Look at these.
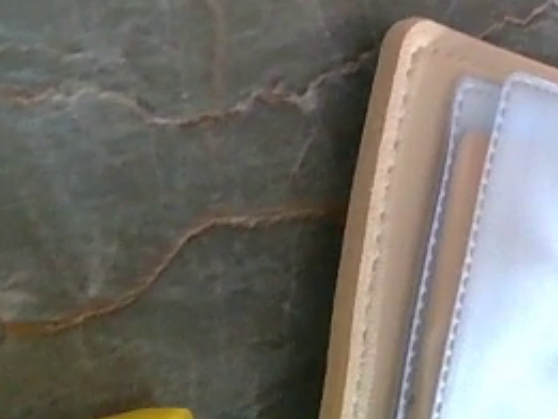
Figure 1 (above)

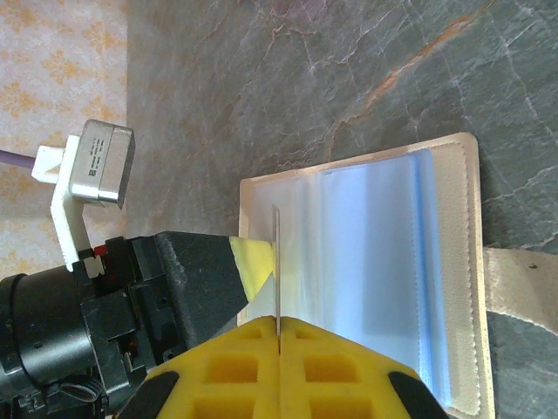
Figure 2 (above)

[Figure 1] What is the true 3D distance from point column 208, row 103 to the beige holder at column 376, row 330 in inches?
1.4 in
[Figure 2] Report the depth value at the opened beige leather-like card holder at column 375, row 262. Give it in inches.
6.0 in
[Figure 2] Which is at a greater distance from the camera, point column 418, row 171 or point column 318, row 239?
point column 318, row 239
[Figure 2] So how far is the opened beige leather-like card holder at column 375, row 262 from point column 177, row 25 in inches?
14.2 in
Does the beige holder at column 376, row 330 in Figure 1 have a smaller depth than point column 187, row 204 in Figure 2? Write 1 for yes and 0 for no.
1
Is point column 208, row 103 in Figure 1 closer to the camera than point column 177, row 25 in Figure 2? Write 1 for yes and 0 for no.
1
